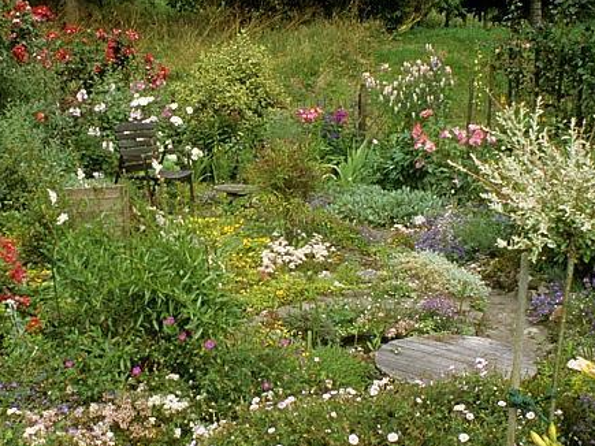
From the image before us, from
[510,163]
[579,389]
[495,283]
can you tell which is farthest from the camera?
[495,283]

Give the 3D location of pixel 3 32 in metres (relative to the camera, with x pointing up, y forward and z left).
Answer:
(2.05, 9.20, 3.17)

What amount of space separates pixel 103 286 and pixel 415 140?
16.3 ft

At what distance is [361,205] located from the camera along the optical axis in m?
7.83

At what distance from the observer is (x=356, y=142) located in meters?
9.83

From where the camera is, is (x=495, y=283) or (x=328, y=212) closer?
(x=495, y=283)

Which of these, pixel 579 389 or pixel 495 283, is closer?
pixel 579 389

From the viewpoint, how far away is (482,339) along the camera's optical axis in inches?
198

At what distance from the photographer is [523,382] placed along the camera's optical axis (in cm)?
394

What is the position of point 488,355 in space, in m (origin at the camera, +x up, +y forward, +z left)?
(-0.71, 4.70, -1.01)

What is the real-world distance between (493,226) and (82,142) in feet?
14.0

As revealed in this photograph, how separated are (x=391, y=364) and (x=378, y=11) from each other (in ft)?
50.1

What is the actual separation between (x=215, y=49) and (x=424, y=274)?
5964mm

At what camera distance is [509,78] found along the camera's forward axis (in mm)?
10371

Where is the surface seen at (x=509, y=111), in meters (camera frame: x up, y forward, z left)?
(0.45, 3.62, -0.85)

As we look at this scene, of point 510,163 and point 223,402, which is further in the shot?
point 223,402

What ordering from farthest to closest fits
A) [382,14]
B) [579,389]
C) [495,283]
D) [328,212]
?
[382,14] > [328,212] > [495,283] > [579,389]

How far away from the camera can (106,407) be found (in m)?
3.96

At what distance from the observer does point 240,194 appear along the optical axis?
8.11 meters

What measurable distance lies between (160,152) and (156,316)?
4.80 metres

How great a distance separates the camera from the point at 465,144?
8.38 meters

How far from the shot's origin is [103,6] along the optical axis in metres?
17.4

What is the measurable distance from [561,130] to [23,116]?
16.4 feet
